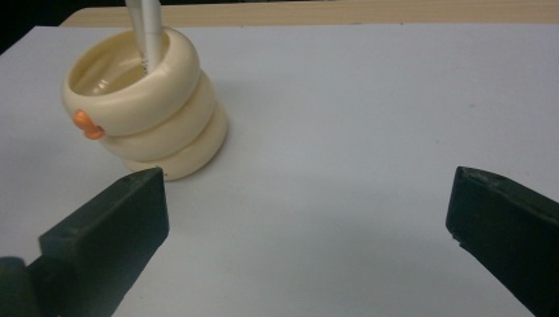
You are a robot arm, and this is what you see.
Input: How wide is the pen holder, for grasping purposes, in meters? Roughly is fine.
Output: 0.10 metres.
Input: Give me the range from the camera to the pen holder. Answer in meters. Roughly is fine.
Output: 0.19 metres.
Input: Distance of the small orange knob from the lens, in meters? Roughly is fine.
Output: 0.19 metres.
